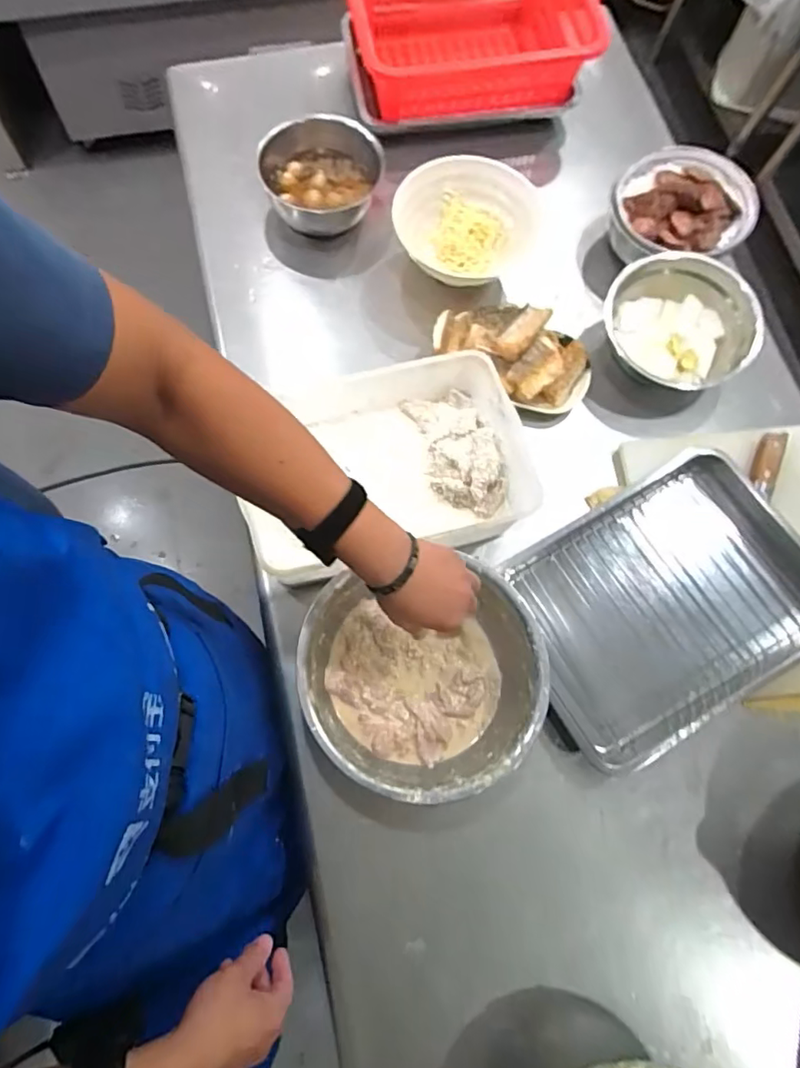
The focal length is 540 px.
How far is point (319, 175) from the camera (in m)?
0.835
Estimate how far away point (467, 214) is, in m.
0.813
